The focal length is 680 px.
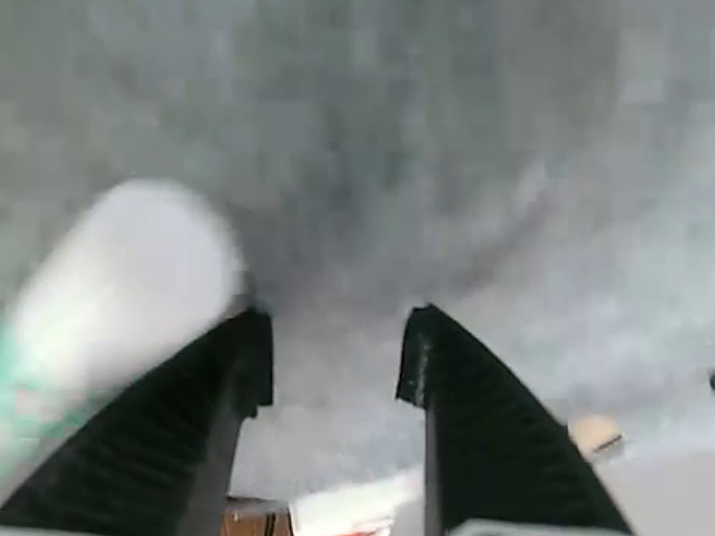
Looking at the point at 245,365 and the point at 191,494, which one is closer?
the point at 191,494

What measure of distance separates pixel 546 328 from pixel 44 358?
105 millimetres

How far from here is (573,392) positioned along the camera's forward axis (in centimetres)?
19.5

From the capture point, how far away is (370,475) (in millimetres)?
232

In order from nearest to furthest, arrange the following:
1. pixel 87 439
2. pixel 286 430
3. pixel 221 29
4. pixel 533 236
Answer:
1. pixel 221 29
2. pixel 87 439
3. pixel 533 236
4. pixel 286 430

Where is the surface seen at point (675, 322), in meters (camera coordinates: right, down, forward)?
(0.074, 0.013, 0.166)

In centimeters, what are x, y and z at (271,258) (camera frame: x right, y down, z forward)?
(-1.5, -0.2, 11.6)

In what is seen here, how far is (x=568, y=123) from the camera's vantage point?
0.10 m

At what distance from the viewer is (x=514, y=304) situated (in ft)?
0.47

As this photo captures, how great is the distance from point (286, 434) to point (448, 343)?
82 mm

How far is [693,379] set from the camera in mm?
204

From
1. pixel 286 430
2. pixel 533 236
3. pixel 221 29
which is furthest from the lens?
pixel 286 430

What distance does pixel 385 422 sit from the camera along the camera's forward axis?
0.19 m

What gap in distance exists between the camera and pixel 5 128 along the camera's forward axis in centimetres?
8.0

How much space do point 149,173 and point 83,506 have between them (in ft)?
0.14

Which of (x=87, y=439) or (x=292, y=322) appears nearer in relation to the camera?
(x=87, y=439)

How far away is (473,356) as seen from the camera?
4.62 inches

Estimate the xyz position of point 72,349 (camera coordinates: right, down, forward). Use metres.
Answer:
(-0.049, 0.014, 0.116)

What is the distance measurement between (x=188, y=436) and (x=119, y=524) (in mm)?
17

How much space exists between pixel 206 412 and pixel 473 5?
0.07 meters

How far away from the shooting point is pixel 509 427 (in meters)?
0.10

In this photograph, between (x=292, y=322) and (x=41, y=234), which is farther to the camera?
(x=292, y=322)

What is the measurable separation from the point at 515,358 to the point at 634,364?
3.9cm
